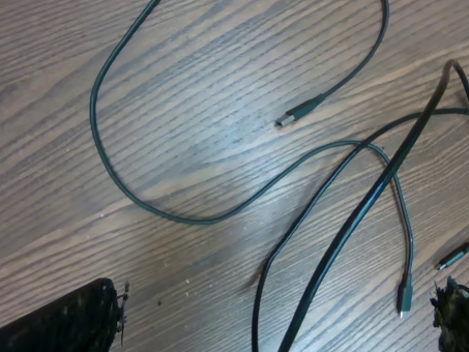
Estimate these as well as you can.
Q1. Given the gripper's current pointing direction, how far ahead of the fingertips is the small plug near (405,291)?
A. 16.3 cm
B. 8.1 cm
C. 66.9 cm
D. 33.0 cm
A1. A

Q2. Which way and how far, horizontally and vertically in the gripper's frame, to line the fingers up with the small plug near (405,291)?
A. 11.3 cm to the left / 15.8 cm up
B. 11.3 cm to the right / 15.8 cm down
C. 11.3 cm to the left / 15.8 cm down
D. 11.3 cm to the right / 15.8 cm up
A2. B

